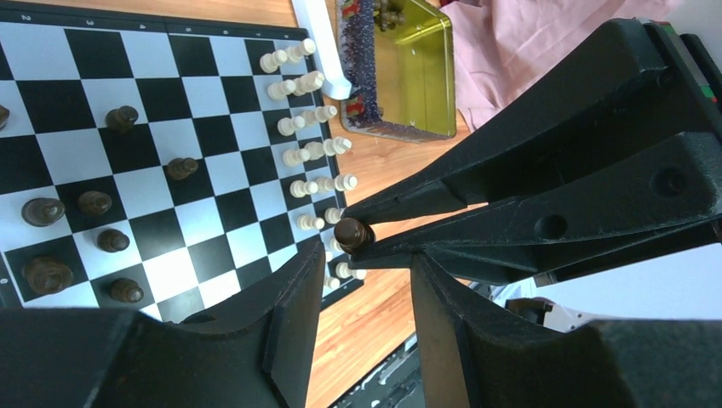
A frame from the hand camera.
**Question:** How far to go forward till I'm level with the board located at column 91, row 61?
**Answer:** Approximately 14.2 centimeters

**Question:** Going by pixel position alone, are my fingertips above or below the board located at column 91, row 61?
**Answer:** Below

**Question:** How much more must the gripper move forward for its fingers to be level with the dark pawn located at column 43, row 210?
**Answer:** Approximately 4.3 centimeters

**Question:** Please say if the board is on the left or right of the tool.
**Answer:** Left

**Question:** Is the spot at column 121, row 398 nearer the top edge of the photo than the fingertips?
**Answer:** No

